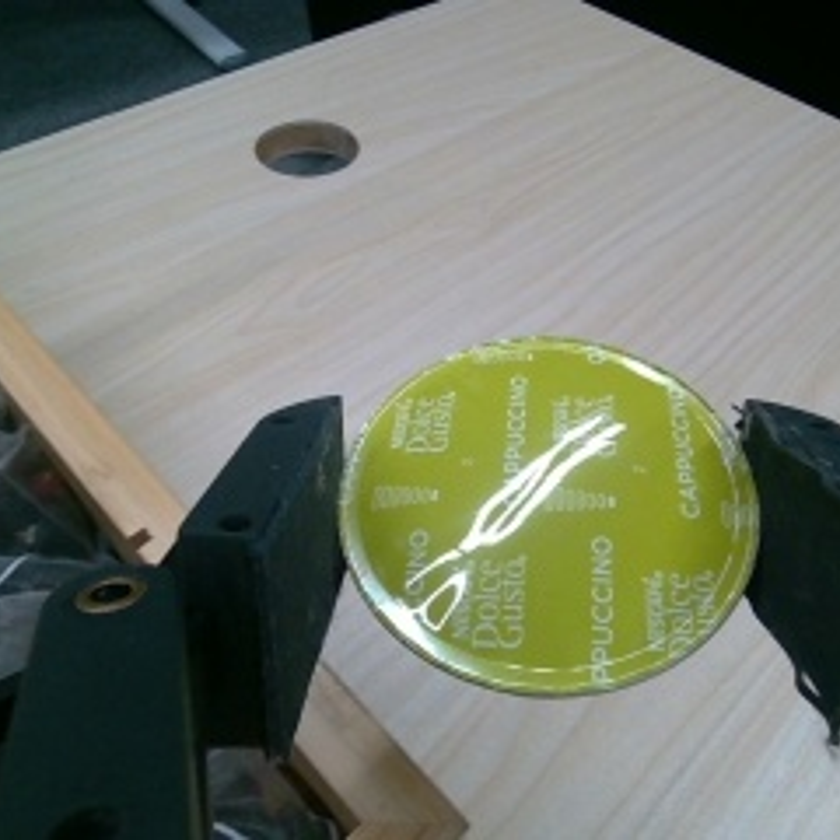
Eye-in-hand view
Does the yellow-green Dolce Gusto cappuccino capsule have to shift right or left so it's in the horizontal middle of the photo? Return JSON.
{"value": "left"}

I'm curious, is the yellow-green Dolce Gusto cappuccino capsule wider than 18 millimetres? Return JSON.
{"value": true}

